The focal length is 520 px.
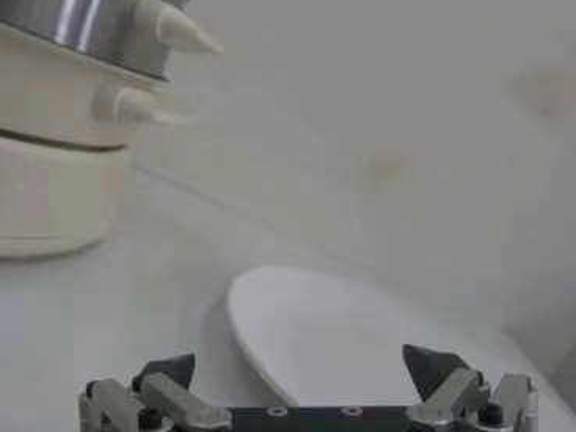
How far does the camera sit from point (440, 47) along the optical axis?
2.285 ft

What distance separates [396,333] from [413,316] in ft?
0.15

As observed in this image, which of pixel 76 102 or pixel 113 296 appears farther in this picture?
pixel 113 296

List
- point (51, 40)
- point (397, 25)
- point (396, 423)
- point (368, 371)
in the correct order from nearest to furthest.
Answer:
point (396, 423)
point (51, 40)
point (368, 371)
point (397, 25)

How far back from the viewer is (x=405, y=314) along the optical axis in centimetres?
53.8

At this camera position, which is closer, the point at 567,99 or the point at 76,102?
the point at 76,102

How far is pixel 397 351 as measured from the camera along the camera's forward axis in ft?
1.58

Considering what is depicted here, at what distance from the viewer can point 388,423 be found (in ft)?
0.51

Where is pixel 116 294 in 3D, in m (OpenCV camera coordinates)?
(-0.125, 0.058, 0.373)

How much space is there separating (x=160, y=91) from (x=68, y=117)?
0.08 metres

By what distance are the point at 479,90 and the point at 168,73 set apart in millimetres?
420

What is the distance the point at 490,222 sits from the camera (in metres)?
0.73

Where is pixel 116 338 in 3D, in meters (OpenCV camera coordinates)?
(-0.108, 0.077, 0.321)

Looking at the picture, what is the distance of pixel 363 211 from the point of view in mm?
733

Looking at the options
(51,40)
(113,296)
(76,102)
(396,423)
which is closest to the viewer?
(396,423)

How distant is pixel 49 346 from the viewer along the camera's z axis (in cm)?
28.5

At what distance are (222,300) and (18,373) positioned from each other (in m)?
0.20

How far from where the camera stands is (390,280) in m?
0.74

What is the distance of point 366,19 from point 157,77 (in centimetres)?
39.2

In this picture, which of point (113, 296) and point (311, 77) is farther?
point (311, 77)

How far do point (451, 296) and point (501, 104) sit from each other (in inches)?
10.76

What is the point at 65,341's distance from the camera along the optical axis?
295 millimetres

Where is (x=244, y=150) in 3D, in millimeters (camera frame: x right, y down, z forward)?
(-61, -91, 726)
